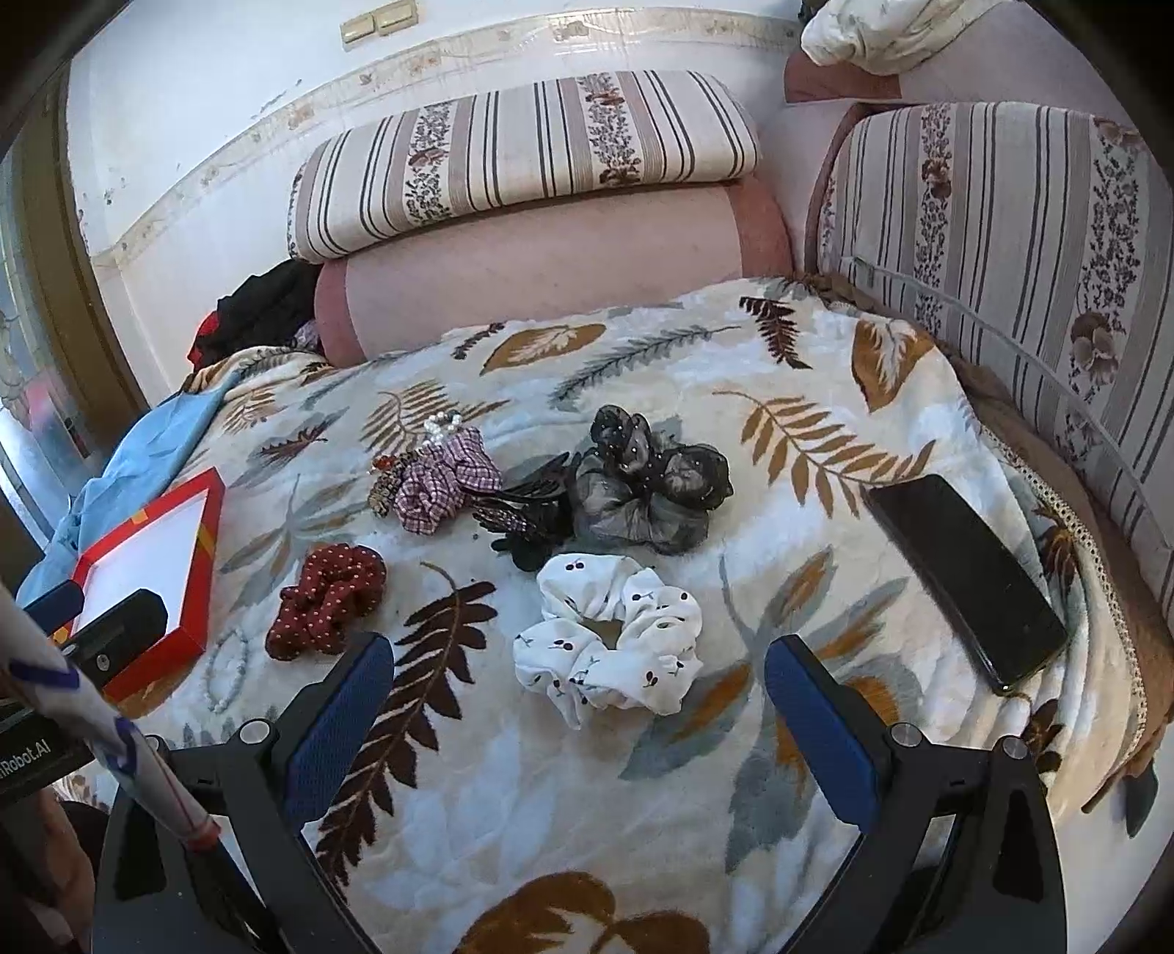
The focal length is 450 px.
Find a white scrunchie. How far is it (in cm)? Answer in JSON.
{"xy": [650, 671], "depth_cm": 16.2}
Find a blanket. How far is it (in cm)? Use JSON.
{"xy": [483, 826], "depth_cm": 15.7}
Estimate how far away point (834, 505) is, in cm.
26.0
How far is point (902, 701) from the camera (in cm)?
15.5
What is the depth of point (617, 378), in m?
0.427
